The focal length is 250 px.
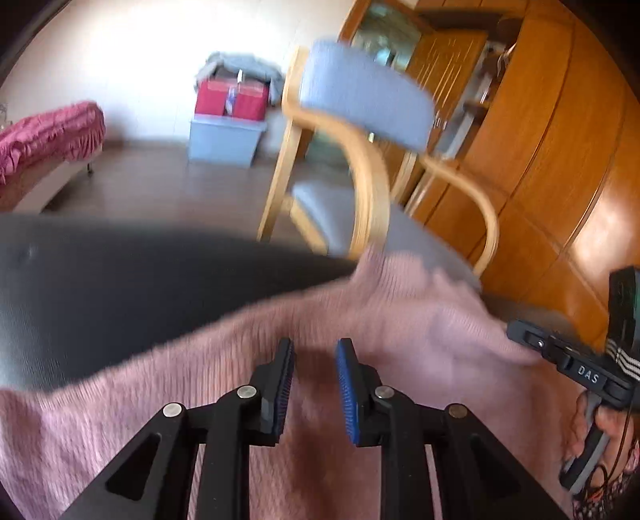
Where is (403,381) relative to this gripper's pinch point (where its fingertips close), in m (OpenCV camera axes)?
(0.060, 0.034, 0.017)

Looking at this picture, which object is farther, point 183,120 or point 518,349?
point 183,120

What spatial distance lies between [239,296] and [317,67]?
572 millimetres

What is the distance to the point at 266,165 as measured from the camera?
204.9cm

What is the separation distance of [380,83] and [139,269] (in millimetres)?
672

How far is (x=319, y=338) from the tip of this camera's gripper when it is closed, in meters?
0.013

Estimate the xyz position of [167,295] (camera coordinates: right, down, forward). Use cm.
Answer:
(-11.0, 1.2, 16.1)

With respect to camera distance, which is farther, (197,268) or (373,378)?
(197,268)

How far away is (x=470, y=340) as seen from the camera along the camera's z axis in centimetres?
17.0

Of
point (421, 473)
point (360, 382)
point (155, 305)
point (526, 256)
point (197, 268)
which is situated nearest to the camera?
point (421, 473)

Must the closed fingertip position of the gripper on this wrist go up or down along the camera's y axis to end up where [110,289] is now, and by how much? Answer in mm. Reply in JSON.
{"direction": "up", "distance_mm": 27}

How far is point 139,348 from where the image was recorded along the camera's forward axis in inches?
4.87

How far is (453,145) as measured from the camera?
1.490 m

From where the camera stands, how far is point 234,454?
4.8 cm

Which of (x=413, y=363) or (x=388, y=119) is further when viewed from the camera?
(x=388, y=119)

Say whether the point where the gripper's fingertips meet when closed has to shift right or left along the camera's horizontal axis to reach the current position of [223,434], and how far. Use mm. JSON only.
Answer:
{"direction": "left", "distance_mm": 25}

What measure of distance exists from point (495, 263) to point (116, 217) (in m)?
1.879

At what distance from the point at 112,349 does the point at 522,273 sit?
127.6 cm

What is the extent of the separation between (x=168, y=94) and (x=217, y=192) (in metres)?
1.066

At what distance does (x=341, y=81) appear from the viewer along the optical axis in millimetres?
445

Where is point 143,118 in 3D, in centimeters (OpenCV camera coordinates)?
(-141.0, -132.7, 133.1)

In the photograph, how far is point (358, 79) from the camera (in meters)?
0.453

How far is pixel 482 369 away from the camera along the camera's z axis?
0.162 metres

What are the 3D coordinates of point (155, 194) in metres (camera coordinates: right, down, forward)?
(-0.934, -0.501, 1.171)

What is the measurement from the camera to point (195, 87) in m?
1.284

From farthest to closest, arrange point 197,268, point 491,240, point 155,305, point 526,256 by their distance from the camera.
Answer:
point 526,256 → point 491,240 → point 197,268 → point 155,305

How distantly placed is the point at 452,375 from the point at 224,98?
5.949 feet
